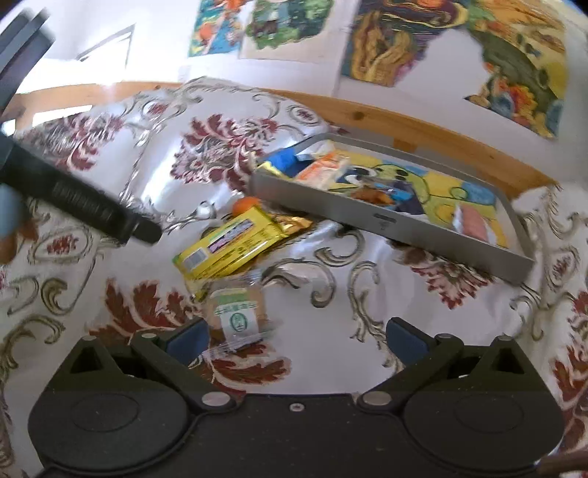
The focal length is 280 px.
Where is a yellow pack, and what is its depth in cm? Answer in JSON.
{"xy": [246, 236], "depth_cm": 26.5}
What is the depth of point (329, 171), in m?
0.354
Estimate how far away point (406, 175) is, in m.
0.443
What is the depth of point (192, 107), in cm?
40.0
